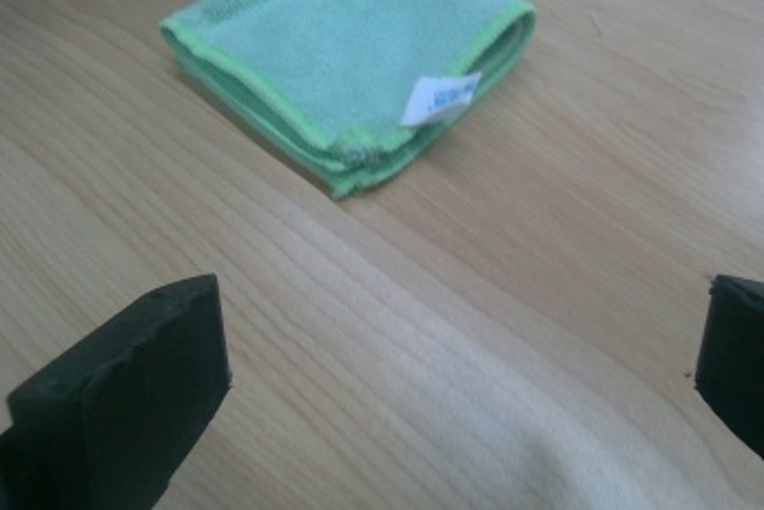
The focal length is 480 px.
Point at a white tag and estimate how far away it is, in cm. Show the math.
Position in the image: (444, 96)
Edges: (409, 102), (473, 97)
Apparent size = sqrt((473 - 409)**2 + (102 - 97)**2) = 64 px
Physical size ~ 2.5 cm
Depth = focal length * physical size / apparent size = 480 * 2.5 / 64 = 18.8 cm
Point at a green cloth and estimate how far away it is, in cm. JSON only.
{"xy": [313, 60], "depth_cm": 20.4}
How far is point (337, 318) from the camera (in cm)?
16.7
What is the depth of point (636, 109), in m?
0.218
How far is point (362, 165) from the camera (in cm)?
19.0
